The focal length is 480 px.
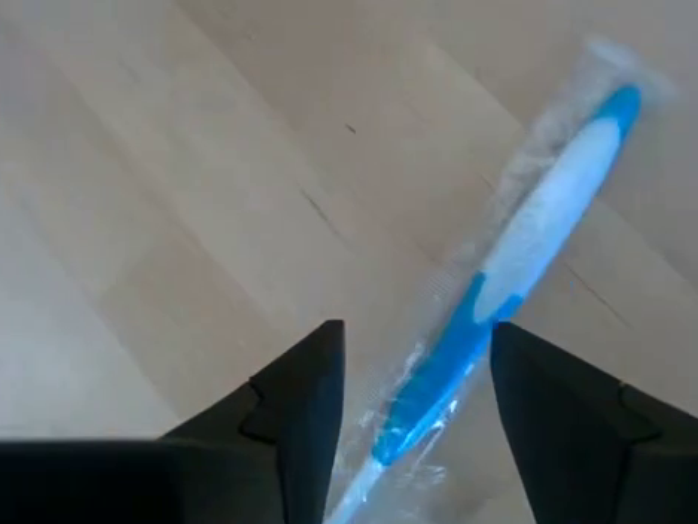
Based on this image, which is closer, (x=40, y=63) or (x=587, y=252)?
(x=587, y=252)

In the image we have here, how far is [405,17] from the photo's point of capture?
0.138m

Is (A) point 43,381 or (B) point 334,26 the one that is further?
(A) point 43,381

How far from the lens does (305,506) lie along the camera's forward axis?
72 millimetres

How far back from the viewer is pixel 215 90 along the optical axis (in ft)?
0.519

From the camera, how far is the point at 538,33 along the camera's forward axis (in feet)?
0.415

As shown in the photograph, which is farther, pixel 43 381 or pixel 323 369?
pixel 43 381

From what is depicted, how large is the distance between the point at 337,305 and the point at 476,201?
51 mm

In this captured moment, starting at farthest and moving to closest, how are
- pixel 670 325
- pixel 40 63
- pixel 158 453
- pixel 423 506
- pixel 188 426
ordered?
pixel 40 63, pixel 423 506, pixel 670 325, pixel 188 426, pixel 158 453

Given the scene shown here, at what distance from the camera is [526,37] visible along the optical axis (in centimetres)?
12.8

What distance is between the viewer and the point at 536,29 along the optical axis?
12.7 centimetres

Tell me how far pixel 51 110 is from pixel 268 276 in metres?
0.105

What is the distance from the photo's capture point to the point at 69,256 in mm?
178

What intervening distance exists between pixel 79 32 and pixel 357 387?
157mm

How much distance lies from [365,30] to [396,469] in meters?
0.129

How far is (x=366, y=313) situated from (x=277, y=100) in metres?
0.071

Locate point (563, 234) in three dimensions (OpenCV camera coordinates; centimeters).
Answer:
(5.5, -0.7, 12.0)

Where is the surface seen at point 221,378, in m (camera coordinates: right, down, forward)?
(-0.041, 0.038, 0.159)

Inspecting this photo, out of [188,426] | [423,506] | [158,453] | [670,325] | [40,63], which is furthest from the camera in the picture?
[40,63]

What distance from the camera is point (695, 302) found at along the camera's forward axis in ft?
0.379

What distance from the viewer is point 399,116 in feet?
0.456

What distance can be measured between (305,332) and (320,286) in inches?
0.59

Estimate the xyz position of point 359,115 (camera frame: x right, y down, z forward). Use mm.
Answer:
(3, -43, 143)
